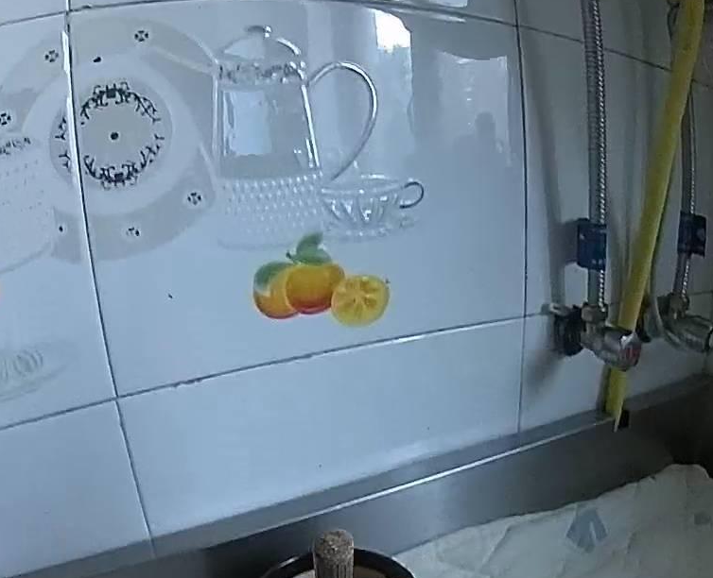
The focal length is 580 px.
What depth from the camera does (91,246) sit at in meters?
0.324

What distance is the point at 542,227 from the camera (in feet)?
1.566

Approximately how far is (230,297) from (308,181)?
9.2 centimetres

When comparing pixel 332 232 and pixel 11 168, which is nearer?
pixel 11 168

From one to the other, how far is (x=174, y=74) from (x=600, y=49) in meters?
0.314

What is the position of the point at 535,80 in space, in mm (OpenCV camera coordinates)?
(145, -181, 451)

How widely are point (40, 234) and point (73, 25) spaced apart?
13.1cm

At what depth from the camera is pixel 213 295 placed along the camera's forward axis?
363 mm

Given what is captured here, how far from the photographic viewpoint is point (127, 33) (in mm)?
313

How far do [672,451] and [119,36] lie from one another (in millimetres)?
667

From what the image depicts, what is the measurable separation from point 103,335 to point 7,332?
0.202 ft

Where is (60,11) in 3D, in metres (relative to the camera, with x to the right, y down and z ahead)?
(-0.169, -0.180, 0.292)

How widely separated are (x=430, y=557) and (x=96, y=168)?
1.246ft

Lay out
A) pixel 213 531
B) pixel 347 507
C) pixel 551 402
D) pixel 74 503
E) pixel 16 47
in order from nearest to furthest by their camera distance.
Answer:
pixel 16 47, pixel 74 503, pixel 213 531, pixel 347 507, pixel 551 402

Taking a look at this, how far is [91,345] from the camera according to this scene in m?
0.331

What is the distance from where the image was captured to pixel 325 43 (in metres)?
0.370

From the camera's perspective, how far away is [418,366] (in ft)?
1.454

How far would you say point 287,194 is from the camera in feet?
1.232

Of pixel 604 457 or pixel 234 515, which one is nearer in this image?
pixel 234 515

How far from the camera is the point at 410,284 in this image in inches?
16.84

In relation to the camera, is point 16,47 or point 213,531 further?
point 213,531

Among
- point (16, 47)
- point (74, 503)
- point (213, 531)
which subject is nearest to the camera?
point (16, 47)

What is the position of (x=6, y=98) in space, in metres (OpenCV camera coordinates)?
(-0.198, -0.126, 0.286)
